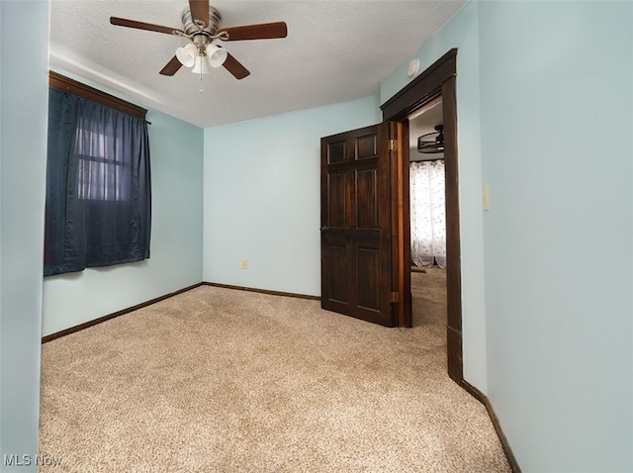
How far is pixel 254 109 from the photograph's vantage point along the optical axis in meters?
3.29

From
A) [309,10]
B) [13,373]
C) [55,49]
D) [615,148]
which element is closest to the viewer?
[13,373]

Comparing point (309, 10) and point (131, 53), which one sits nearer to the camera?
point (309, 10)

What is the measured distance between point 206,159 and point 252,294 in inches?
83.4

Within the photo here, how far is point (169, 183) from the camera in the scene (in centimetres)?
341

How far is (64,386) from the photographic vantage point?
157cm

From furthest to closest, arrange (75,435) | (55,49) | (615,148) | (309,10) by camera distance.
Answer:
(55,49) → (309,10) → (75,435) → (615,148)

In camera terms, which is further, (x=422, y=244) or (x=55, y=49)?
(x=422, y=244)

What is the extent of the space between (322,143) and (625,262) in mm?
2636

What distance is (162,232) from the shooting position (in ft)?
10.9

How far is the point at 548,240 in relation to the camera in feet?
2.82

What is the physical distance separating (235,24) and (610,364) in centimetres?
250

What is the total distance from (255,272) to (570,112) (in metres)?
3.44

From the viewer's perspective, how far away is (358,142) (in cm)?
266

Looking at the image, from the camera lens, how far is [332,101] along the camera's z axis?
3115 mm

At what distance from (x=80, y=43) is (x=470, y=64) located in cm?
273

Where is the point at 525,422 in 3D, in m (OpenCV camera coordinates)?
(0.78, 0.69, 0.99)

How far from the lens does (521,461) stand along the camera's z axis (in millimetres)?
1010

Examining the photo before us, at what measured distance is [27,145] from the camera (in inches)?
15.2

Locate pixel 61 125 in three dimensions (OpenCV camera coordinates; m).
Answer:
(-2.15, -0.94, 2.25)

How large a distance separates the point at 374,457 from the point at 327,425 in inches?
9.9

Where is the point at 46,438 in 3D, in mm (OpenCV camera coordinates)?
(-1207, 906, 1192)

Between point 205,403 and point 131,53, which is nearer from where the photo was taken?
point 205,403
